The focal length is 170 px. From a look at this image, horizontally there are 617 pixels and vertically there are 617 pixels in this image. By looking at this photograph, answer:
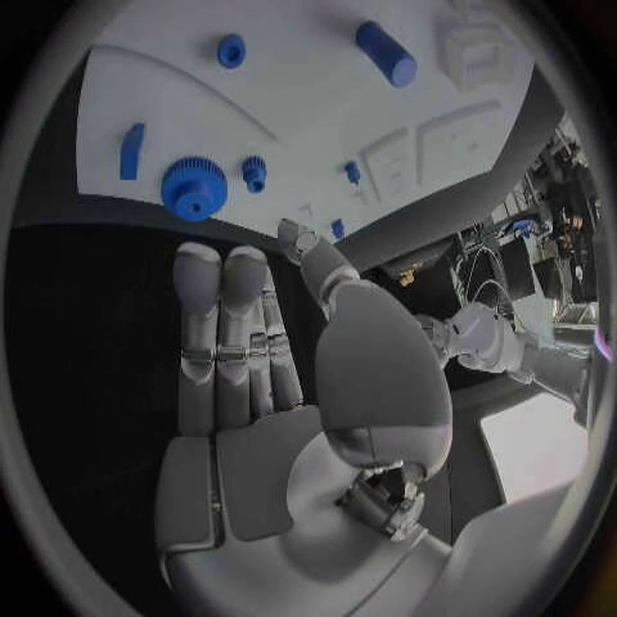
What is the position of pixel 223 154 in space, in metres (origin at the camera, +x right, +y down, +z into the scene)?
(-0.069, -0.105, 0.116)

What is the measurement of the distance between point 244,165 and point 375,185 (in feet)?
0.539

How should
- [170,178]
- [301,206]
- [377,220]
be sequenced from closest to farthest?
1. [170,178]
2. [301,206]
3. [377,220]

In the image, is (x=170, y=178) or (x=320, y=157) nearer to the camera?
(x=170, y=178)

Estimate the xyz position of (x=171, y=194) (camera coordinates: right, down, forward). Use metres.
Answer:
(-0.114, -0.078, 0.111)

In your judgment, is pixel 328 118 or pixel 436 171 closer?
pixel 328 118

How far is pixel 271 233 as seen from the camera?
0.856 feet

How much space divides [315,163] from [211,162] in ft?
0.332

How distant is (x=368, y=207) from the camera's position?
25.6 cm

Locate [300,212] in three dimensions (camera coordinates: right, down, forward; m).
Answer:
(-0.005, -0.107, 0.230)

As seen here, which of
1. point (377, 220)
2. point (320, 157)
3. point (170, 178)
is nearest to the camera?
point (170, 178)

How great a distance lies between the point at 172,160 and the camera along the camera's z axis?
0.098 m

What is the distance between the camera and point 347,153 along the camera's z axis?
14.8 cm

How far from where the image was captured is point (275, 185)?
17.1 cm

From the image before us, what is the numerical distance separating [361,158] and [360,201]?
8.0 centimetres

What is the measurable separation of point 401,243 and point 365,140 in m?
0.440

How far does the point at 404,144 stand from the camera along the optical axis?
13.4cm

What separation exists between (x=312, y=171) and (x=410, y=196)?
184mm

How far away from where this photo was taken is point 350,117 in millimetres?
110

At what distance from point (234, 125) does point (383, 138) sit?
0.140 meters

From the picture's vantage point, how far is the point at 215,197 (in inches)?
5.28

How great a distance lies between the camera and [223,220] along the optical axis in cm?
19.6

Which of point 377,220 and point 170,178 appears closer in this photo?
point 170,178
